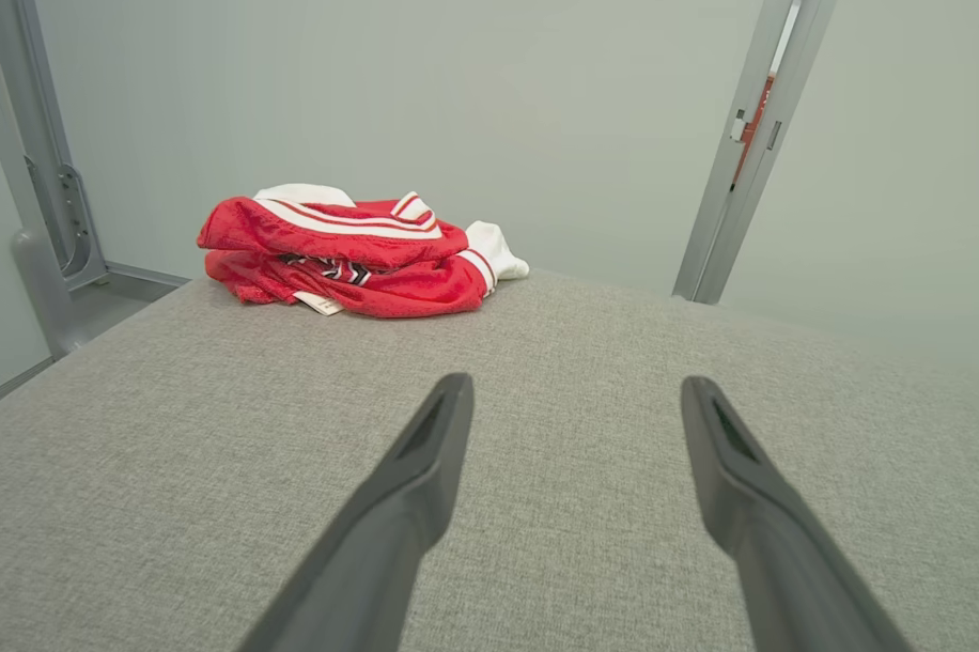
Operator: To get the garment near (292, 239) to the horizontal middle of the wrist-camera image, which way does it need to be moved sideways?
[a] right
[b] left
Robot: a
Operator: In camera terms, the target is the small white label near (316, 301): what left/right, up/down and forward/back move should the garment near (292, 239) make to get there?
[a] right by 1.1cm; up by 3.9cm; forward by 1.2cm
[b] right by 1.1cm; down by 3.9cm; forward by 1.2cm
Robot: b
